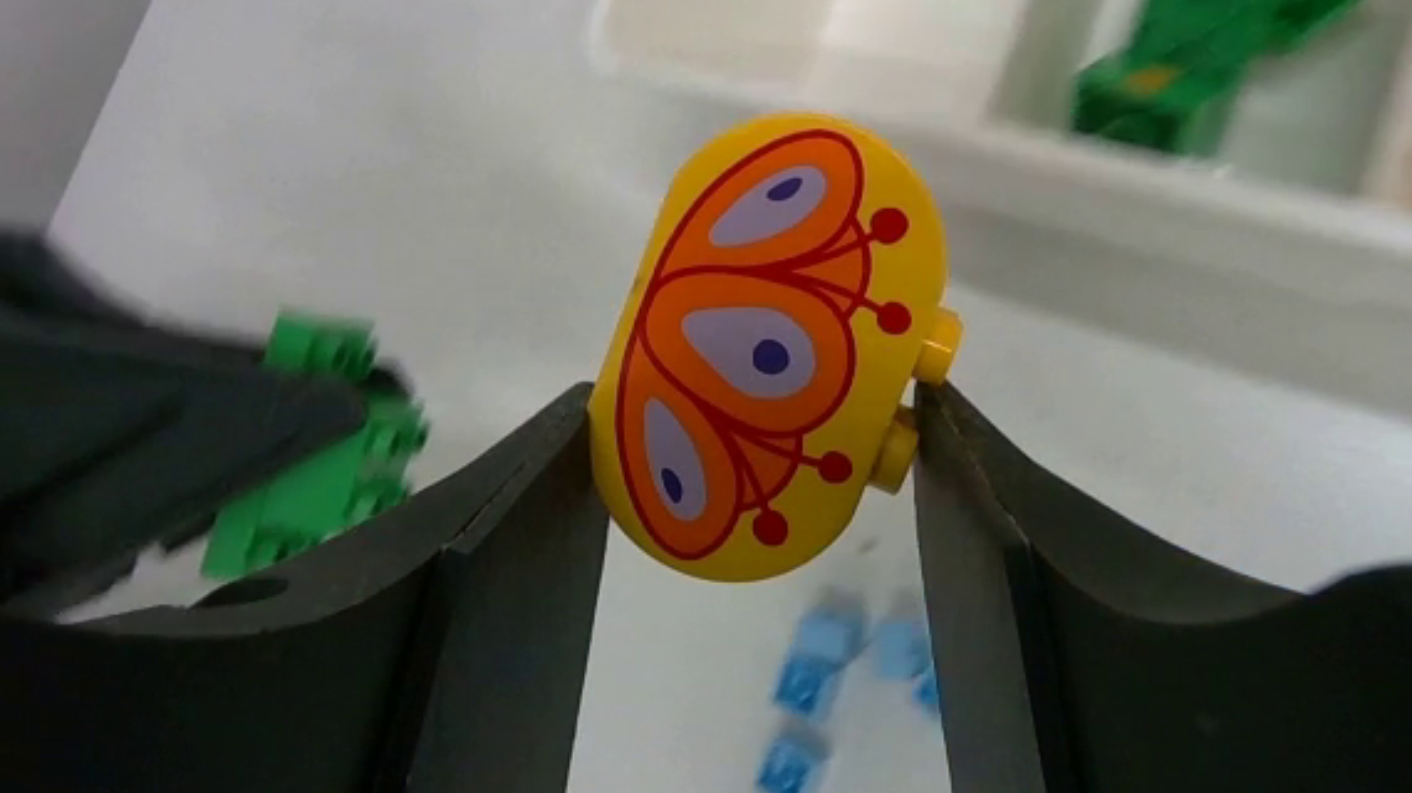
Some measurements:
The actual length of the green lego at (1165, 107) is close to 41 millimetres.
In this image, the depth of the green lego at (1165, 107) is roughly 259 millimetres.
Side to side, the width of the green lego at (1165, 107) is about 22 millimetres.
